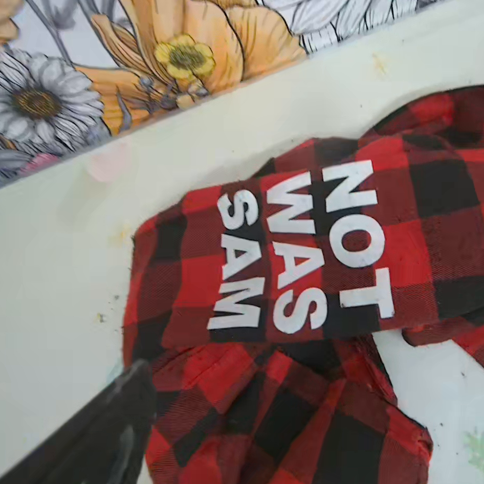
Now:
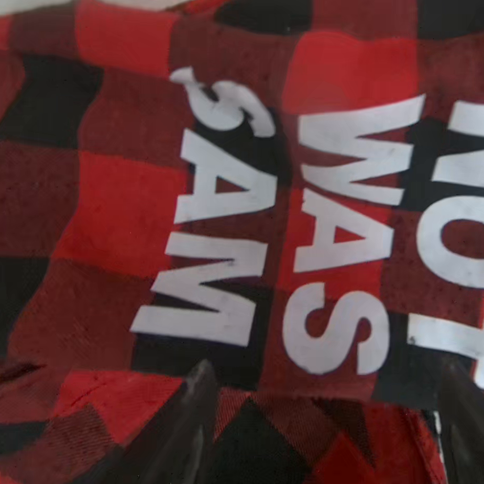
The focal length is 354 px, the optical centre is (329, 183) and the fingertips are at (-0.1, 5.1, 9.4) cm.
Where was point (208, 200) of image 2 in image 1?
[233, 263]
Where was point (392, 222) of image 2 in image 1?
[318, 245]
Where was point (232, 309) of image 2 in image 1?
[249, 311]
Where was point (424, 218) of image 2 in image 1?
[331, 237]
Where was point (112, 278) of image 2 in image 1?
[198, 309]
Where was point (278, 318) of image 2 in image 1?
[271, 312]
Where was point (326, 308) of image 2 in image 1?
[293, 301]
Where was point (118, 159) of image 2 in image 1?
[196, 258]
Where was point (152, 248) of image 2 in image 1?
[213, 292]
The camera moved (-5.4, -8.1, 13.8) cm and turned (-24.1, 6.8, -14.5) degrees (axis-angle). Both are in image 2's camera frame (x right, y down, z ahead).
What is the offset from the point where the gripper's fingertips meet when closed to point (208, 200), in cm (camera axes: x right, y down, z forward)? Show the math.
In image 1: (233, 263)
Lens distortion: small, but non-square pixels can throw off triangulation
Depth ≈ 12.8 cm
Right of the camera = (x - centre x) * depth / focal length = (208 - 329) * 12.8 / 354 = -4.4 cm
Down from the camera = (y - centre y) * depth / focal length = (200 - 183) * 12.8 / 354 = 0.6 cm
Offset = (right, down, depth) - fingertips = (-4.4, 0.6, 12.8) - (-0.1, 5.1, 9.4) = (-4.3, -4.5, 3.4) cm
Between the fingers? no
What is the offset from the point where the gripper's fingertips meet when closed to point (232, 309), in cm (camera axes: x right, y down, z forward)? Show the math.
In image 1: (249, 311)
Lens distortion: small
With the camera's turn undone = (249, 311) rotated by (24.1, -6.8, 14.5) degrees = (197, 131)
Shift in y = 131 - 309 = -178 px
Pixels from centre = 131 - 183 = -52 px
Depth = (focal length * move down - pixels from centre * move ahead) / shift = (354 * (-8.1) - (-52) * 13.8) / (-178) = (-2867.4 - (-717.6)) / (-178) = -2149.8 / (-178) = 12.1 cm
Right of the camera ≈ -3.3 cm
Down from the camera ≈ 4.0 cm
Offset = (right, down, depth) - fingertips = (-3.3, 4.0, 12.1) - (-0.1, 5.1, 9.4) = (-3.2, -1.1, 2.7) cm
Between the fingers? no
